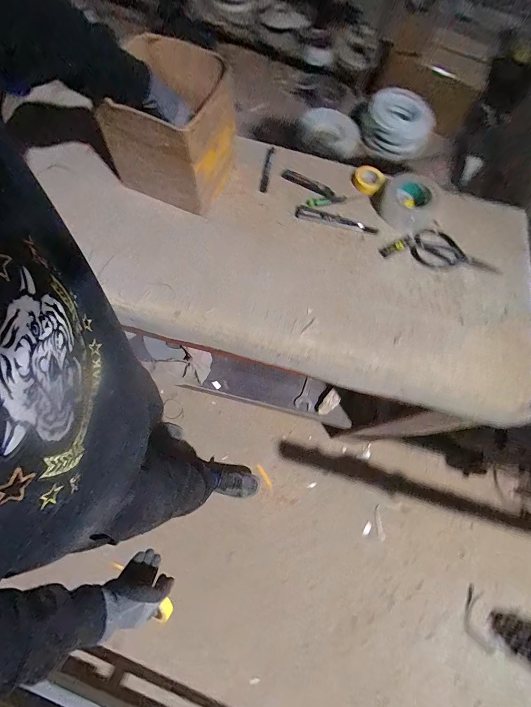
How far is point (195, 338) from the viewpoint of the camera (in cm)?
62.1

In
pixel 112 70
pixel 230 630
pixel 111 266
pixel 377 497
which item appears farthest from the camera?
pixel 377 497

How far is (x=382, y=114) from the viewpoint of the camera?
1793 mm

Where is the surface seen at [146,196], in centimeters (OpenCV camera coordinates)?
(-24.9, -32.9, 65.6)

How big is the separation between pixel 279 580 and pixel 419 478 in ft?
2.569

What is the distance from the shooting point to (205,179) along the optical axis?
648 millimetres

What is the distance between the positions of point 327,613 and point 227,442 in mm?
811

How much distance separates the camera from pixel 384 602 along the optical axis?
133.4 cm

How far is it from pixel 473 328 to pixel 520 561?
143.2cm

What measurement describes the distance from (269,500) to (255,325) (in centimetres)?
102.2

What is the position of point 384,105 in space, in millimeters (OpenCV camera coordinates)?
(677, -1419, 1787)

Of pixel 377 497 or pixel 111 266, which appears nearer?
pixel 111 266

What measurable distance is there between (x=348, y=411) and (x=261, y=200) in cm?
81.8

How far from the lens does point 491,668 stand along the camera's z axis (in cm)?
131.4

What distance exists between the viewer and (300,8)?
1430 mm

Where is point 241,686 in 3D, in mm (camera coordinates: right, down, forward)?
(-88, 1237, 1161)

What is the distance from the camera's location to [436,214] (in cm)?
67.1

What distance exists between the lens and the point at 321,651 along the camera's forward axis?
1.251m

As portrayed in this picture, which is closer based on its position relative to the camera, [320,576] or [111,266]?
[111,266]

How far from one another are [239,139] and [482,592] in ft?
6.228

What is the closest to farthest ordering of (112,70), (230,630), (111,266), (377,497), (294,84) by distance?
(112,70), (111,266), (230,630), (377,497), (294,84)

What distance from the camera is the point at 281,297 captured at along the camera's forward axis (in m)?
0.621

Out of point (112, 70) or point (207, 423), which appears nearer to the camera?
point (112, 70)
